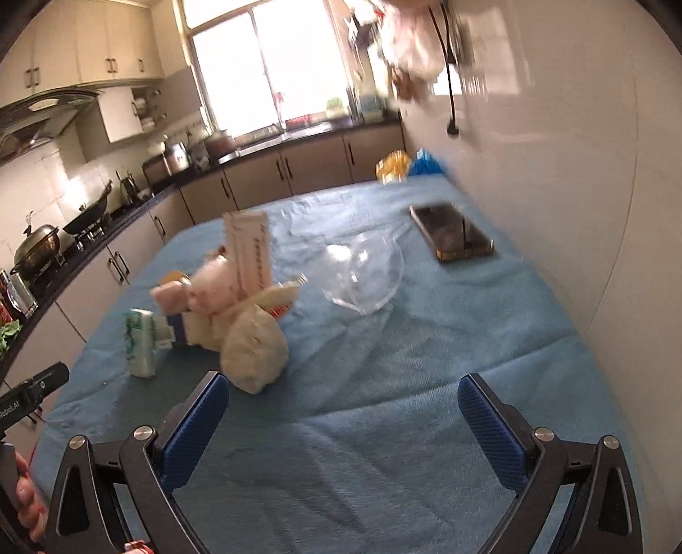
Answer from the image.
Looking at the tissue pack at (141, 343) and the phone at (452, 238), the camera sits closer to the tissue pack.
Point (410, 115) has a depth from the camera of one thousand one hundred six millimetres.
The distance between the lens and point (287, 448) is one hundred seventy-two millimetres.
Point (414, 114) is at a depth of one thousand forty-three millimetres.
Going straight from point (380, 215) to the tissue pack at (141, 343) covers four hundred eleven millimetres.
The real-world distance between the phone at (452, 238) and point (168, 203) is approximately one thousand six hundred sixty-five millimetres.
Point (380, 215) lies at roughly four hundred seventy millimetres from the camera.
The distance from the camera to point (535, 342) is one hundred ninety-four millimetres.
